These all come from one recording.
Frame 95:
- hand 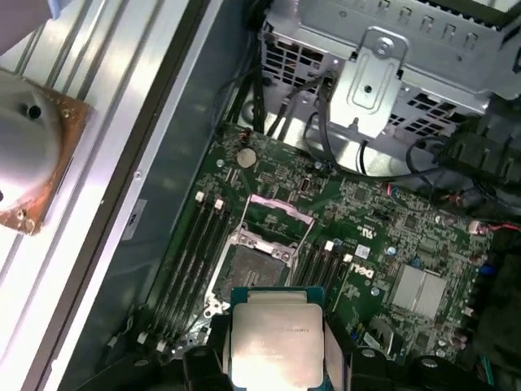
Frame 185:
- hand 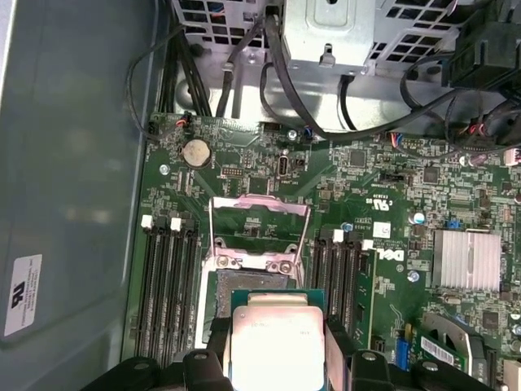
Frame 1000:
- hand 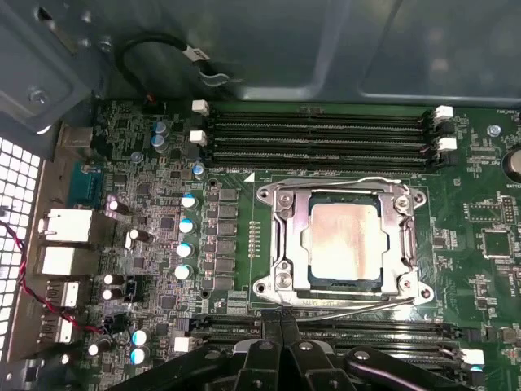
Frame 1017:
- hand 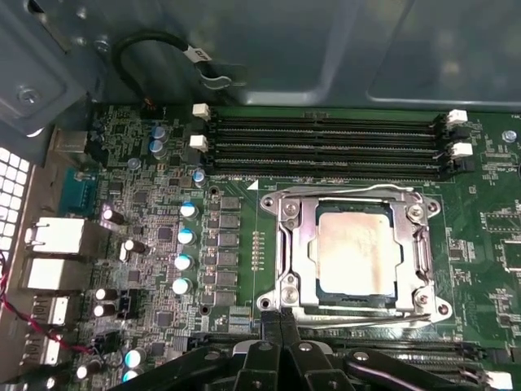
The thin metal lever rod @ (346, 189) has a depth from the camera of one hundred eighty-five millimetres.
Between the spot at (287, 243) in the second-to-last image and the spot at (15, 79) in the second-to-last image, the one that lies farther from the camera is the spot at (287, 243) in the second-to-last image.
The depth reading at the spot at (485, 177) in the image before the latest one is one hundred ninety-nine millimetres.
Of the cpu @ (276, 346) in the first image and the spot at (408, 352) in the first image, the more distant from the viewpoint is the spot at (408, 352) in the first image.
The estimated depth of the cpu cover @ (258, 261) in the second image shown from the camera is two hundred thirty-six millimetres.
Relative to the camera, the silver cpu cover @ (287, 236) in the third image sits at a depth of one hundred eighty-seven millimetres.
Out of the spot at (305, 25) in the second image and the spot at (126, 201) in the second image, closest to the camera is the spot at (305, 25) in the second image.
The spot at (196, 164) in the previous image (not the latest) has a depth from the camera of one hundred ninety-nine millimetres.
